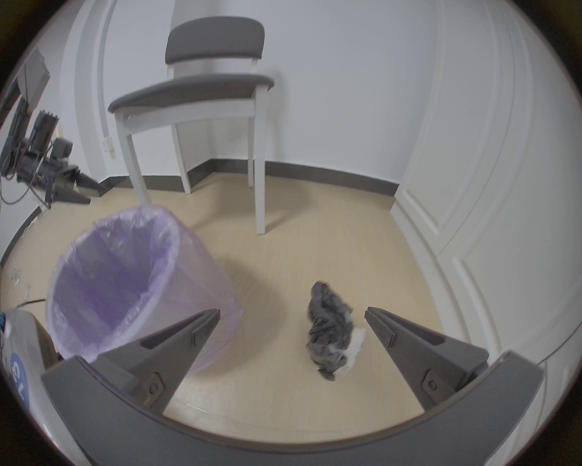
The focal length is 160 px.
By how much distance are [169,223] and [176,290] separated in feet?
0.31

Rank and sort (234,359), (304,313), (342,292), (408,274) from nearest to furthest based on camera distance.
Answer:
(234,359)
(304,313)
(342,292)
(408,274)

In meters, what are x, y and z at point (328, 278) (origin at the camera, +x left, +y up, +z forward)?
(-0.103, -0.124, 0.416)

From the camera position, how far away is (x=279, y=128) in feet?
2.39

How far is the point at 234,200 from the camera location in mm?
672

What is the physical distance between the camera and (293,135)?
2.455 ft

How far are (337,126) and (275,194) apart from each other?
47.5cm

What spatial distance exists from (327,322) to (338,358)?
0.06m

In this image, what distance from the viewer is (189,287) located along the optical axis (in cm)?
13.5

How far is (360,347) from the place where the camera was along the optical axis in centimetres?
24.4

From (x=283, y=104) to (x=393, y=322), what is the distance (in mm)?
906

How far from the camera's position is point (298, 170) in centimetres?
86.5

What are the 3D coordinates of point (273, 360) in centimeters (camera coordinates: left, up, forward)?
(3.4, -25.0, 25.6)

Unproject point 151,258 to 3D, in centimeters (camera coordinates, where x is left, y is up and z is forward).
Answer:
(21.9, -3.9, 19.5)

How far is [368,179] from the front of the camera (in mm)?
839

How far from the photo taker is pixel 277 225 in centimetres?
57.0

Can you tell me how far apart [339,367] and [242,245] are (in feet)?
1.32

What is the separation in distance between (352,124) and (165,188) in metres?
1.04

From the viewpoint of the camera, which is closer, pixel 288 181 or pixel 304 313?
pixel 304 313

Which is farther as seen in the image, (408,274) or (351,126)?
(351,126)

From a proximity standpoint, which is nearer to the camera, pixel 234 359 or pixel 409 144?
pixel 234 359

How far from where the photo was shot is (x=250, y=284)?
385 millimetres

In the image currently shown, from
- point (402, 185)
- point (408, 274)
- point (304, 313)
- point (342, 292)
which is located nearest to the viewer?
point (304, 313)
